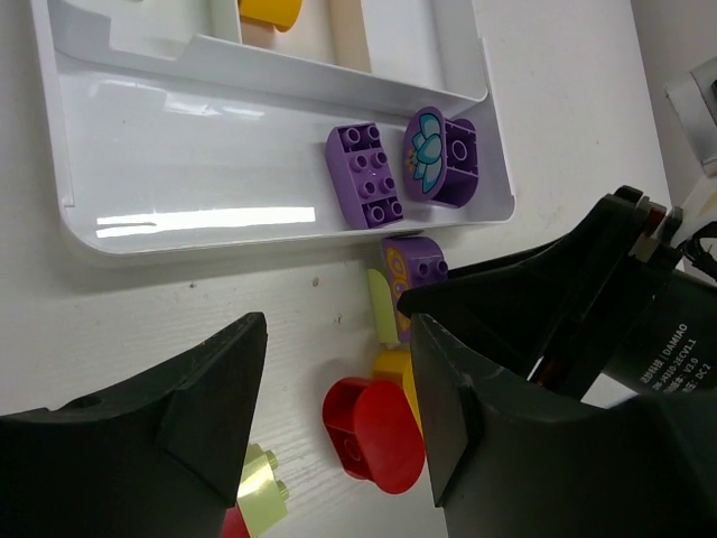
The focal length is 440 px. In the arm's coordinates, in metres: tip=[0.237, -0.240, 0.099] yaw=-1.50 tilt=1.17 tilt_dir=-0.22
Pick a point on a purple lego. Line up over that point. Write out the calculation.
Purple lego: at (356, 161)
Spot straight below the gripper: (246, 337)
Offset right in the picture ~ 0.050 m
Offset up in the picture ~ 0.100 m
Picture right, in the arm's axes = (cos(yaw), sin(yaw)) = (cos(-1.50), sin(-1.50)) = (0.071, -0.997)
Picture up, in the arm's axes = (-sin(yaw), cos(yaw)) = (0.997, 0.071)
Move = offset right * picture right + offset up * picture up = 0.050 * (0.071, -0.997) + 0.100 * (0.997, 0.071) = (0.103, -0.043) m
Target = tip + move = (0.237, -0.240) + (0.103, -0.043) = (0.340, -0.283) m
Length of the move = sqrt(0.103**2 + (-0.043)**2) = 0.112 m
Already lined up (within 0.02 m)? 0.112 >= 0.02, so no
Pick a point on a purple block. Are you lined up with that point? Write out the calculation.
Purple block: at (417, 263)
Spot straight below the gripper: (246, 337)
Offset right in the picture ~ 0.084 m
Offset up in the picture ~ 0.042 m
Picture right, in the arm's axes = (cos(yaw), sin(yaw)) = (cos(-1.50), sin(-1.50)) = (0.071, -0.997)
Picture up, in the arm's axes = (-sin(yaw), cos(yaw)) = (0.997, 0.071)
Move = offset right * picture right + offset up * picture up = 0.084 * (0.071, -0.997) + 0.042 * (0.997, 0.071) = (0.048, -0.081) m
Target = tip + move = (0.237, -0.240) + (0.048, -0.081) = (0.285, -0.321) m
Length of the move = sqrt(0.048**2 + (-0.081)**2) = 0.094 m
Lined up (within 0.02 m)? 0.094 >= 0.02, so no
